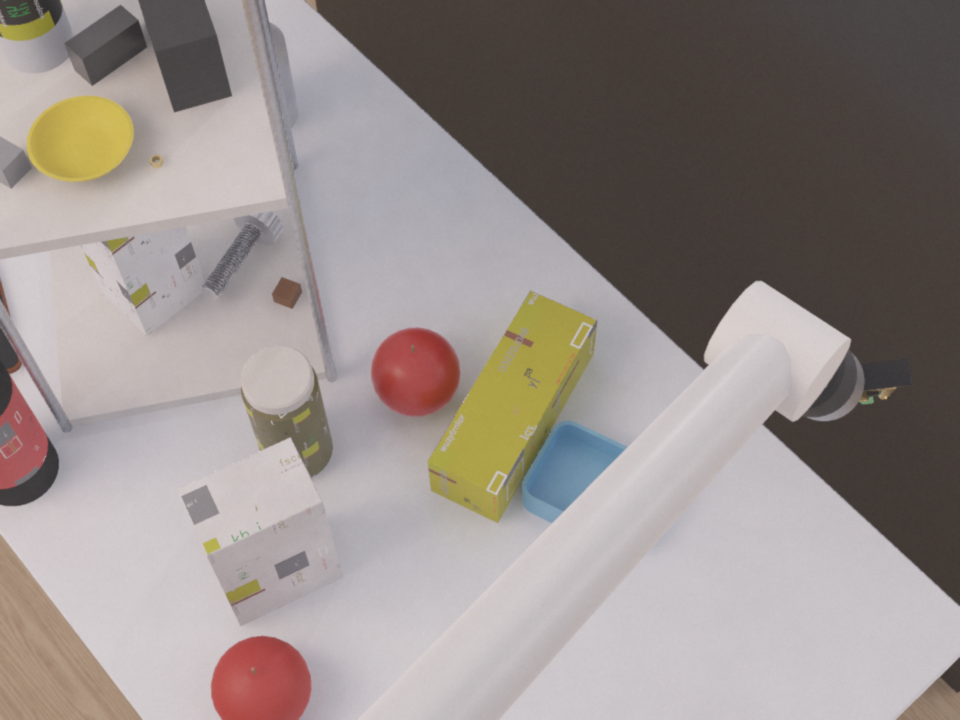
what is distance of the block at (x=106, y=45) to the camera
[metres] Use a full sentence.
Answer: From where the picture was taken, the block at (x=106, y=45) is about 1.20 m away.
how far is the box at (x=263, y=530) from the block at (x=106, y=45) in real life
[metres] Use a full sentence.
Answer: A string stretched from the block at (x=106, y=45) to the box at (x=263, y=530) would measure 0.41 m.
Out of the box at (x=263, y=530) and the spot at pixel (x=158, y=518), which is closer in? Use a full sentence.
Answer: In the comparison between the box at (x=263, y=530) and the spot at pixel (x=158, y=518), the closer to the camera is the box at (x=263, y=530).
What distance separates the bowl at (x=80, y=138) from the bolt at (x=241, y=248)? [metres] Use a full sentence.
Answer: A straight line from the bowl at (x=80, y=138) to the bolt at (x=241, y=248) would be 0.28 m long.
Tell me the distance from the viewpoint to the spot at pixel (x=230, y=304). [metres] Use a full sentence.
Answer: Relative to the camera, the spot at pixel (x=230, y=304) sits at a depth of 1.45 m.
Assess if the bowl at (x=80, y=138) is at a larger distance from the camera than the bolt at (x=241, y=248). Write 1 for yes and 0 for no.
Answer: 0
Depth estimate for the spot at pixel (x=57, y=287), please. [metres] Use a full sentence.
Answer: The scene depth at the spot at pixel (x=57, y=287) is 1.46 m.
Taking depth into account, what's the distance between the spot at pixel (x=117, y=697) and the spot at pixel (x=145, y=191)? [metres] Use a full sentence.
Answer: The distance of the spot at pixel (x=117, y=697) from the spot at pixel (x=145, y=191) is about 1.00 m.
